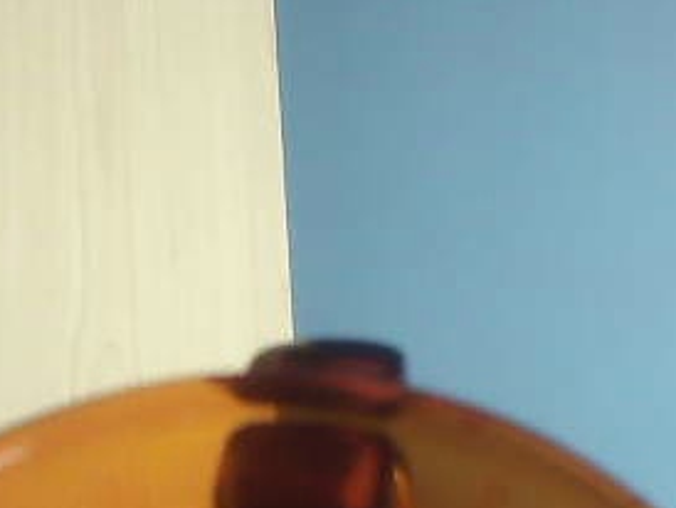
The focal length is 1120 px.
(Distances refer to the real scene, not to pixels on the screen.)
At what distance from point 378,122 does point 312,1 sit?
3.94 inches

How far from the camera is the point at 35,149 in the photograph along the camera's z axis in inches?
19.71

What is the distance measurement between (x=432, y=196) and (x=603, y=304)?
12.7 cm

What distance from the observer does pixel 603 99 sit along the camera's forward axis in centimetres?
66.1

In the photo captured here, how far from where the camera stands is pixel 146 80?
59.6 cm

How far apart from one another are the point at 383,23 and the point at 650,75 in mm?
177

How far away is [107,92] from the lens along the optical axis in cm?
55.9

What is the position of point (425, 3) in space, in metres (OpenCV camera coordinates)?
(0.056, -0.158, 0.721)

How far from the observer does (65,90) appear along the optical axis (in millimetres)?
528

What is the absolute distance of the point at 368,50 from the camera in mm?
731

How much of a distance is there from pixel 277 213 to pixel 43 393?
273 mm

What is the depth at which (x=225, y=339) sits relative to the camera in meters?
0.628

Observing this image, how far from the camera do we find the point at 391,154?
71.1cm

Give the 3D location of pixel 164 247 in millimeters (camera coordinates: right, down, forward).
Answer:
(-88, -3, 583)

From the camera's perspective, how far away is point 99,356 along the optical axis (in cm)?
51.6

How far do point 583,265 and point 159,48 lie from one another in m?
0.267

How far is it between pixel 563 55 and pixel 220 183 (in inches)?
8.62

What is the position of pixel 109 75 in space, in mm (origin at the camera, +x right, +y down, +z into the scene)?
(-110, -86, 564)
